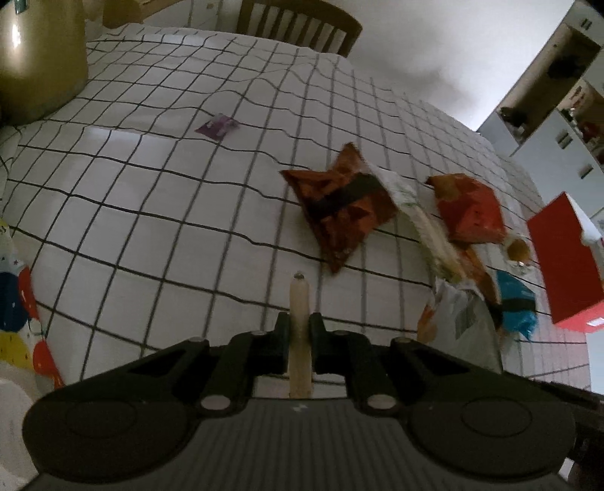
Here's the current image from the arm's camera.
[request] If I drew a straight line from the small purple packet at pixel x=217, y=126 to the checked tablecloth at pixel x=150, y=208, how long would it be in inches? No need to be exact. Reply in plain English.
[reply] About 5 in, straight-line.
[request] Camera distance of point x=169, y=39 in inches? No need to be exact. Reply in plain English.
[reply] Close to 13 in.
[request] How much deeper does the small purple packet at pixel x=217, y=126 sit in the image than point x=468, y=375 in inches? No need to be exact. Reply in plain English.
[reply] About 8 in further away.
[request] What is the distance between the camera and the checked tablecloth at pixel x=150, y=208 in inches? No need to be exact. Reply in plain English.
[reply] The checked tablecloth at pixel x=150, y=208 sits about 8 in away.
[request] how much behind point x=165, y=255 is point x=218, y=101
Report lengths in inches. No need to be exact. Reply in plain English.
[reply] About 4 in further away.
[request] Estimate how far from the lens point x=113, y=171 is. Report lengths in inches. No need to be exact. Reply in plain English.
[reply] Roughly 8 in from the viewpoint.
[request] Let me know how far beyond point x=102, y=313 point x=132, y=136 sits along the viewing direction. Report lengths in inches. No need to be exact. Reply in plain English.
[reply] Roughly 3 in.
